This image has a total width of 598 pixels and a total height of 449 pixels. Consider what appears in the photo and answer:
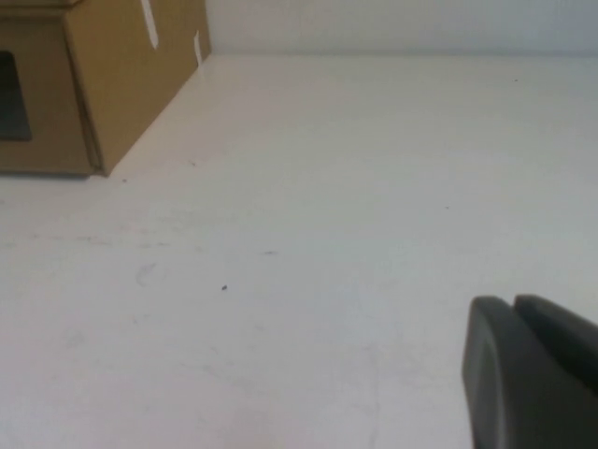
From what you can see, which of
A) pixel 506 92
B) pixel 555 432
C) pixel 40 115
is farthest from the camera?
pixel 506 92

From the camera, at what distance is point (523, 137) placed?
1.691 feet

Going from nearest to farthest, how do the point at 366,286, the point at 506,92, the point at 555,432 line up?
the point at 555,432
the point at 366,286
the point at 506,92

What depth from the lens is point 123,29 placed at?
0.491 meters

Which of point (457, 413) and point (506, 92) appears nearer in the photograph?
point (457, 413)

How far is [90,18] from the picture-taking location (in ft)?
1.426

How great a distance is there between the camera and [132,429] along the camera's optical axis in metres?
0.270

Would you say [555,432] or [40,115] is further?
[40,115]

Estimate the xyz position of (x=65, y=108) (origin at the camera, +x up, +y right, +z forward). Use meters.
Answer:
(0.096, -0.176, 0.445)

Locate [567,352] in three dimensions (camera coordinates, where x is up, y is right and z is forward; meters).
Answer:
(-0.018, 0.040, 0.082)

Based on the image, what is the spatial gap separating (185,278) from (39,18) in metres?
0.218

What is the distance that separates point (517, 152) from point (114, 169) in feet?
1.143

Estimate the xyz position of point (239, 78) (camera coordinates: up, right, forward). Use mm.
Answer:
(181, -61, 669)

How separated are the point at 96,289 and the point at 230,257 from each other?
86 mm

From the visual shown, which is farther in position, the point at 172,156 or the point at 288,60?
the point at 288,60

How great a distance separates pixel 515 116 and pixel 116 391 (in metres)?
0.448

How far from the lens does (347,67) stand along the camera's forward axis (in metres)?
0.688

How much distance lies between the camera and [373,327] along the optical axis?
0.321 m

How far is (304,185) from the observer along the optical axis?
0.456 m

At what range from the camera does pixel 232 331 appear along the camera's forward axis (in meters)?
0.321

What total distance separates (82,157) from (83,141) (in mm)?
15

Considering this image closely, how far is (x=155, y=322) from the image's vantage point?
33.0 centimetres

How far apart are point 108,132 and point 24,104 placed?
0.215ft
